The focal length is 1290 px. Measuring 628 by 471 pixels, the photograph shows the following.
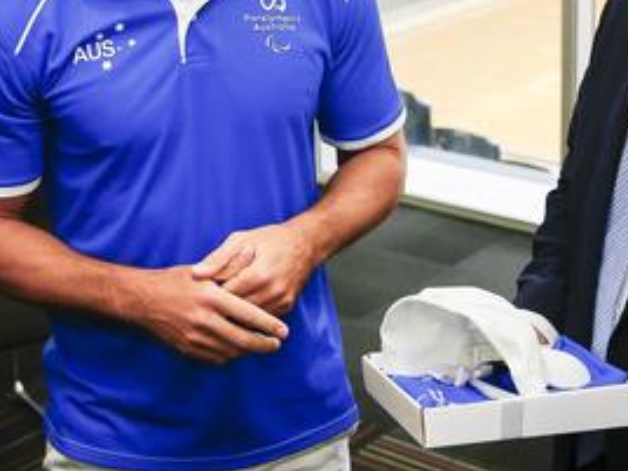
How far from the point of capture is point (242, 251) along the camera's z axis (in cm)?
170

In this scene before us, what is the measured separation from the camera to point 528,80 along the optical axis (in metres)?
6.06

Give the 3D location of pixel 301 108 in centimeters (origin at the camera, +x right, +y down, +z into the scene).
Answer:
(-2, -18, 179)

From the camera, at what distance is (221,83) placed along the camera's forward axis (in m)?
1.73

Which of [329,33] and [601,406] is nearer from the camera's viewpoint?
[601,406]

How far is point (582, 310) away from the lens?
1709 mm

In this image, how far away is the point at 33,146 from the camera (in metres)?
1.76

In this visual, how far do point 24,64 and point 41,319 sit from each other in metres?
1.51

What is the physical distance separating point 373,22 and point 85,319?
612mm

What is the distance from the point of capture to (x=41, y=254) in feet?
5.74

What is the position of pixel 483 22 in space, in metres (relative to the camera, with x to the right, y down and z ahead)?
(0.84, -1.05, 6.31)

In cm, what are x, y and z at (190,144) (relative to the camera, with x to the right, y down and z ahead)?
(-17, -12, 172)

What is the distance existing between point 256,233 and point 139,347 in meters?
0.23

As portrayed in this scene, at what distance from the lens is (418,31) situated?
6295 mm

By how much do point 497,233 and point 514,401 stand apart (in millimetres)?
3410

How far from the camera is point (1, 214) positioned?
1794 millimetres

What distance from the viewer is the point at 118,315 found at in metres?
1.71

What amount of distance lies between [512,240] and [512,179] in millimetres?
443

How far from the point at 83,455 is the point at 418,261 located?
2894 mm
